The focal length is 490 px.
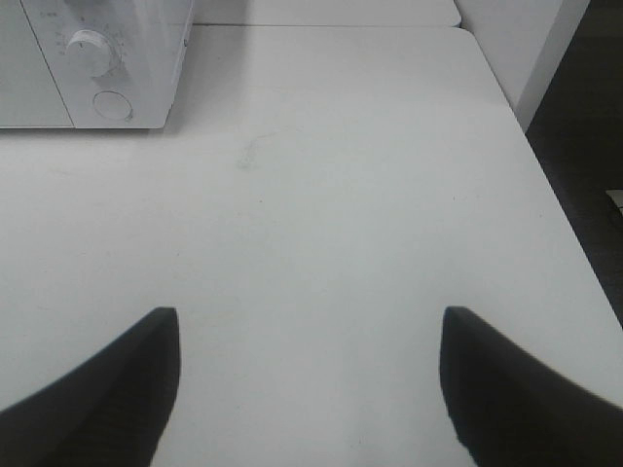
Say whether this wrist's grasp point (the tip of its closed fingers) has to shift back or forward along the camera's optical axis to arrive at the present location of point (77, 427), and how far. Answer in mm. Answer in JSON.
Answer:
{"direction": "back", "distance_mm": 52}

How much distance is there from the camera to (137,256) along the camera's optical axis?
0.43 metres

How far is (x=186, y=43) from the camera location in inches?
24.27

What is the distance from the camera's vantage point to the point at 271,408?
346 millimetres

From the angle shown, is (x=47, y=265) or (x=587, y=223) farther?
(x=587, y=223)

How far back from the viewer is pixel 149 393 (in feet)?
0.32

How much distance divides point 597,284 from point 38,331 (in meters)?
0.46

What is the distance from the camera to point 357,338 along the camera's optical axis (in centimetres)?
38.1

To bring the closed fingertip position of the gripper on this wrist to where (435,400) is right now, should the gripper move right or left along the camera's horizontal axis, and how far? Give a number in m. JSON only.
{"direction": "right", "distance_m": 0.089}

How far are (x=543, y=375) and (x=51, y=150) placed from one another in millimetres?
537

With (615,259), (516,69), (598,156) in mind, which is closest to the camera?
(516,69)

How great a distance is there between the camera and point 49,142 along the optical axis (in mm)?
520

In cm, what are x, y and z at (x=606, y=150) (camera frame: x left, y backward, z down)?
(-96.1, -159.9, -21.1)

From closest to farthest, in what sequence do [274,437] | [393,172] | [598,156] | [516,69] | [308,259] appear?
[274,437]
[308,259]
[393,172]
[516,69]
[598,156]

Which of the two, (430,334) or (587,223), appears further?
(587,223)

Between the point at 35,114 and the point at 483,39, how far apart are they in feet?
1.82

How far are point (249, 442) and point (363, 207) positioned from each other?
0.23 m

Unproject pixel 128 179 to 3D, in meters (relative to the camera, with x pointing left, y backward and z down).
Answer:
(0.183, -0.488, -0.035)

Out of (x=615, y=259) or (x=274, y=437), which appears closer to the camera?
(x=274, y=437)

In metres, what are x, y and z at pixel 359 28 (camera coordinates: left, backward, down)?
(-0.067, -0.687, -0.262)

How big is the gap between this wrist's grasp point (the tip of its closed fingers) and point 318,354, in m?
0.26

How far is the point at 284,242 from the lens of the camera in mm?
440

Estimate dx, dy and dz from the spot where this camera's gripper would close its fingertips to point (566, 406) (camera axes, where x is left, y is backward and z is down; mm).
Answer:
(-39, 44, -1)

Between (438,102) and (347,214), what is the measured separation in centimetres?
21.6

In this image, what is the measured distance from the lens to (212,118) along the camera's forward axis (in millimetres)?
554

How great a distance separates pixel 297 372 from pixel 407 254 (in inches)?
5.75

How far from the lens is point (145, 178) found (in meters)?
0.49
